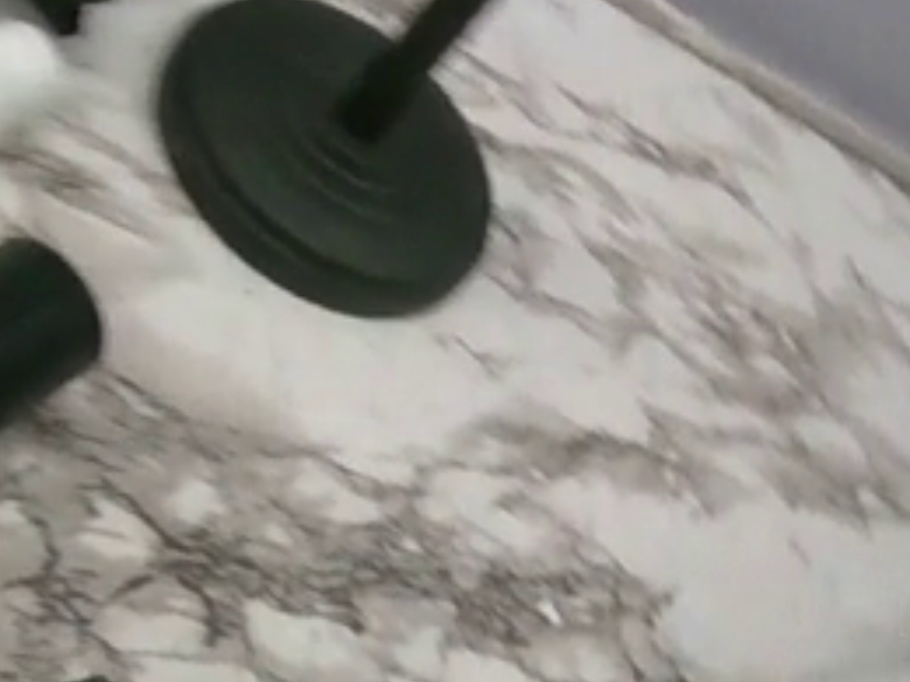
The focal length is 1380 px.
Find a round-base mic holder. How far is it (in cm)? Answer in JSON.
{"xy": [365, 229], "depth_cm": 40.4}
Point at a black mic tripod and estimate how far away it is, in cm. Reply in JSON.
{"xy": [320, 145], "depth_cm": 40.4}
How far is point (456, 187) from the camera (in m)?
0.441
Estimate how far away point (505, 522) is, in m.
0.413
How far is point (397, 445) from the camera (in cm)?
39.8
